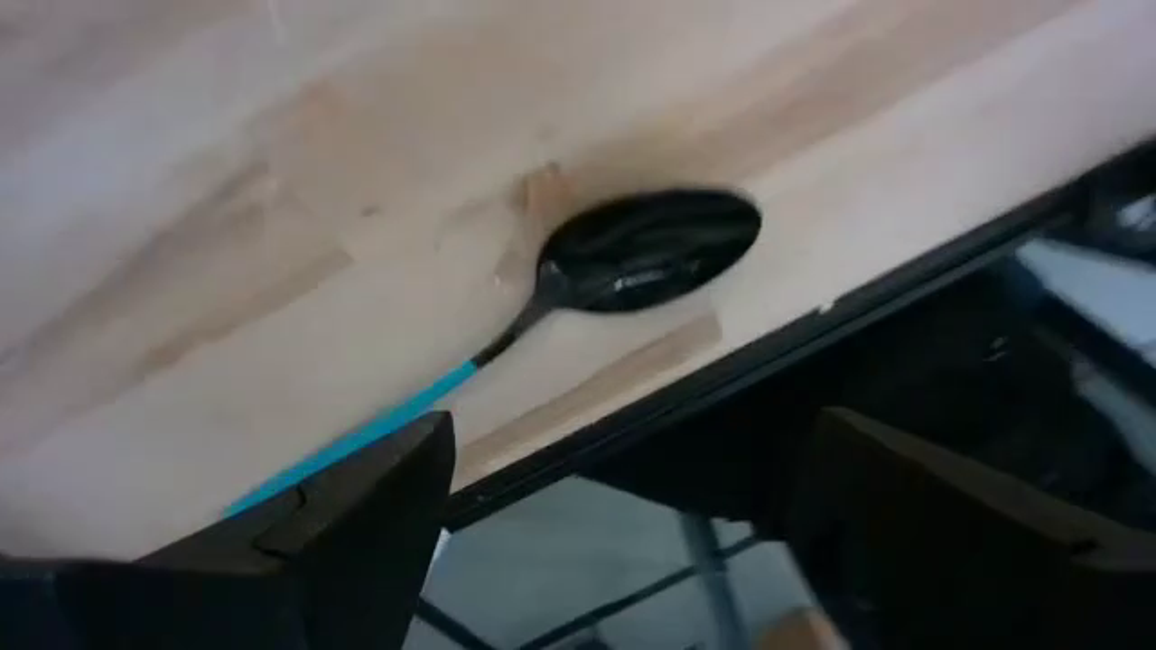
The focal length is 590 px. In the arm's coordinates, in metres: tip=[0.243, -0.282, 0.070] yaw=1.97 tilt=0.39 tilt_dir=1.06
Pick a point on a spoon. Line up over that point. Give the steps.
Spoon: at (652, 242)
Going straight down, the gripper lands at: (552, 238)
Gap right in the image ≈ 0.029 m
Gap up in the image ≈ -0.003 m
Image right, in the arm's axes = (cos(yaw), sin(yaw)) = (cos(1.97), sin(1.97)) = (-0.389, 0.921)
Image up, in the arm's axes = (-sin(yaw), cos(yaw)) = (-0.921, -0.389)
Move = gap right × image right + gap up × image up = 0.029 × (-0.389, 0.921) + (-0.003) × (-0.921, -0.389) = (-0.009, 0.028) m
New position = tip + move = (0.243, -0.282) + (-0.009, 0.028) = (0.234, -0.254) m
Length of the move = √((-0.009)² + 0.028²) = 0.029 m
Lined up before moving (within 0.02 m)? 0.029 ≥ 0.02, so no
